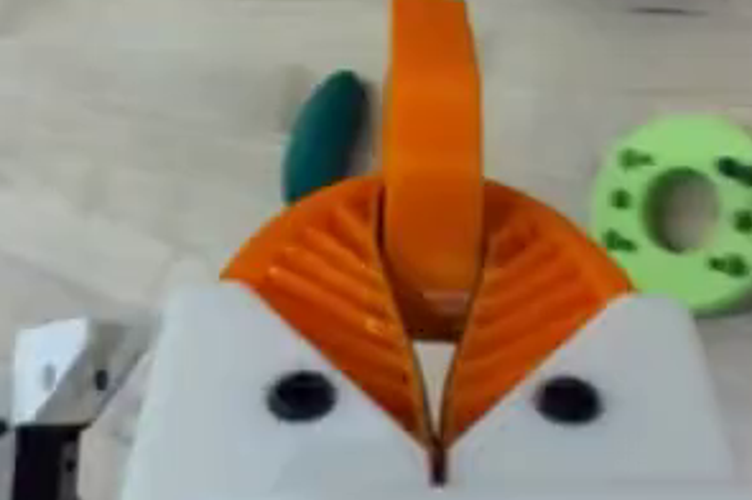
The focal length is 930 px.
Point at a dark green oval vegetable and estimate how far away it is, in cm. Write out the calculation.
Location: (327, 131)
Opposite edges: (294, 130), (355, 149)
Size in the image = √((355 - 294)² + (149 - 130)²) = 64 px
Real size ≈ 3.8 cm
Depth = focal length · real size / size in the image = 930 · 3.8 / 64 = 55.2 cm
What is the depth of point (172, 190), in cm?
65.1
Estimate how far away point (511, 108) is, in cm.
49.9
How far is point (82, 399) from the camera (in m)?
0.398
